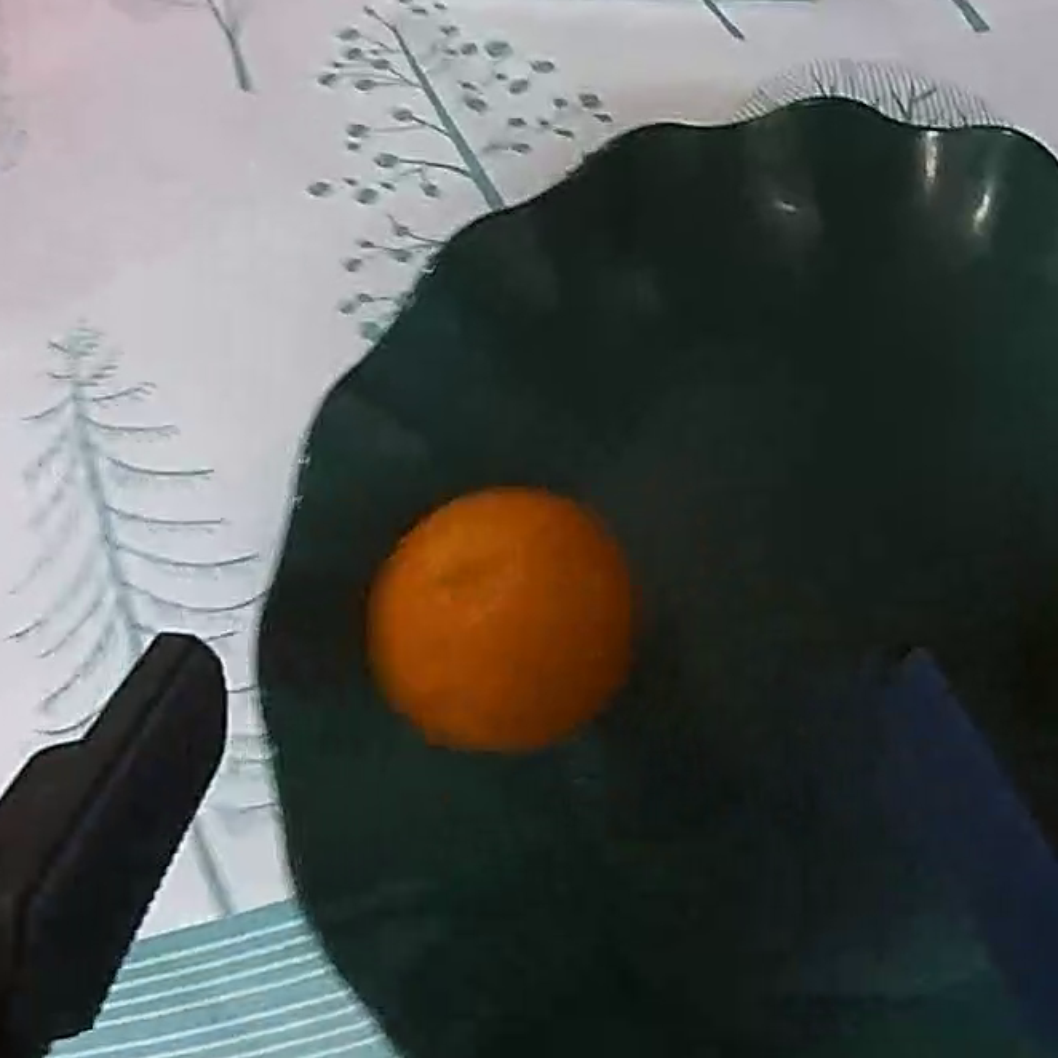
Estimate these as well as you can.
0.1 m of clearance, enough for the large orange at column 504, row 601? Return a boolean.
True
Estimate depth: the large orange at column 504, row 601.
0.155 m.
